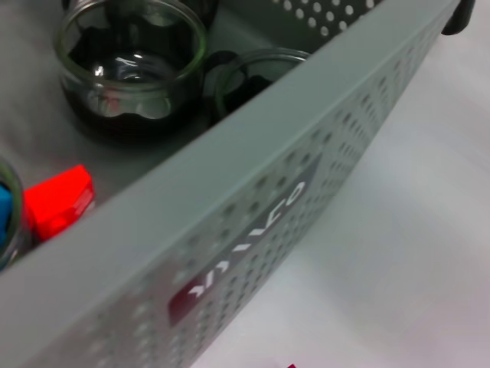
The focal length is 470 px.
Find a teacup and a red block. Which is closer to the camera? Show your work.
Teacup: pixel (130, 69), depth ≈ 27.0 cm
Red block: pixel (57, 201), depth ≈ 21.0 cm
Compare the depths: 21.0 < 27.0
Closer: red block
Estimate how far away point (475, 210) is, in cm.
26.8
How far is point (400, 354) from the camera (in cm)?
21.5
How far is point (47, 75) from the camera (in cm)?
27.6
